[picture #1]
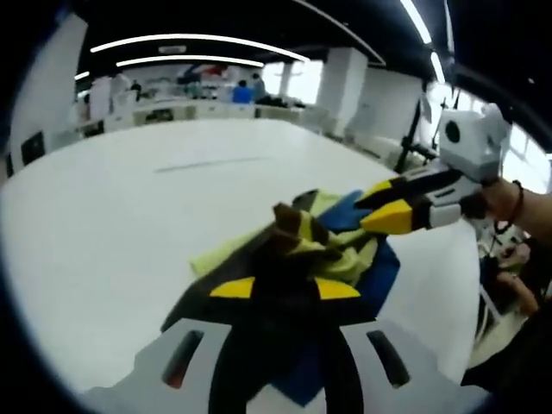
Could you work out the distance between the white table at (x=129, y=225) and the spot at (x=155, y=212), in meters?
0.04 m

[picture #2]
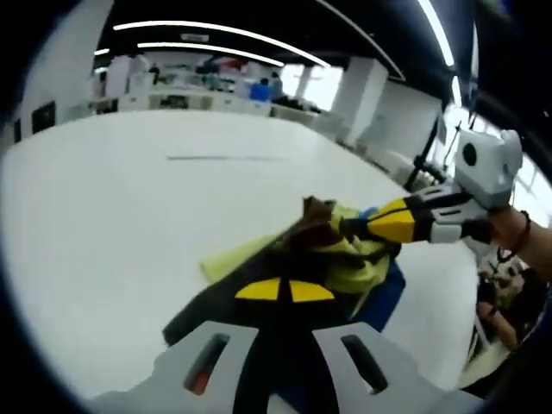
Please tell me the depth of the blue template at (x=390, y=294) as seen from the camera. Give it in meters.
0.18 m

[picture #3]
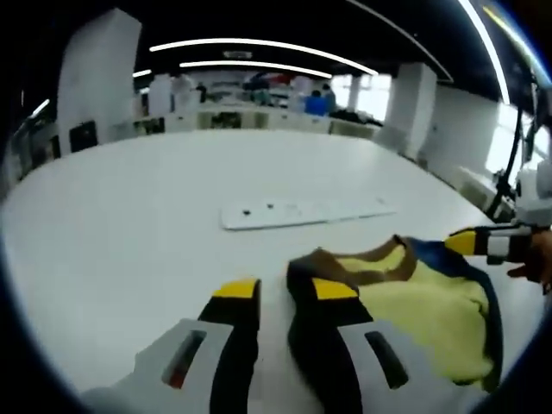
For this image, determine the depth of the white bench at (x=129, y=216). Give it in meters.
0.19 m

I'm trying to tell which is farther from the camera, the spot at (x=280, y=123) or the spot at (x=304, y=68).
the spot at (x=304, y=68)

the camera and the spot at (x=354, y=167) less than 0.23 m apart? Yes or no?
no

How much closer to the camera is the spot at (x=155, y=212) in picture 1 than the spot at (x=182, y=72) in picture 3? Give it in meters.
4.04 m

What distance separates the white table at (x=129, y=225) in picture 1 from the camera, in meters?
0.18 m

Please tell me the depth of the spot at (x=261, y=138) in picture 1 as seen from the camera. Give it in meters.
0.61 m

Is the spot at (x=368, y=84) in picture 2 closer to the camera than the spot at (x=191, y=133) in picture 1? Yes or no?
no

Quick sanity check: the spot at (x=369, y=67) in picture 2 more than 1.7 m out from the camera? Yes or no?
yes

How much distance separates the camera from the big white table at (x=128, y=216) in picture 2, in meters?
0.17 m

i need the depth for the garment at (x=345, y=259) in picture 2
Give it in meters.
0.14 m

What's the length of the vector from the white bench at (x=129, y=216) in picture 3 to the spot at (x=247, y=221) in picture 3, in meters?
0.17 m

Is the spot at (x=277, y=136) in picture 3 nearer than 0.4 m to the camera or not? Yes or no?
no

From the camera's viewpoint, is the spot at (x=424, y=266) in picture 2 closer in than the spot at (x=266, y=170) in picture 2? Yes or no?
yes

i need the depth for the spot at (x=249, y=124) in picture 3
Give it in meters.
3.86 m

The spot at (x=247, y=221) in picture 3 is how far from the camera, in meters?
0.21 m

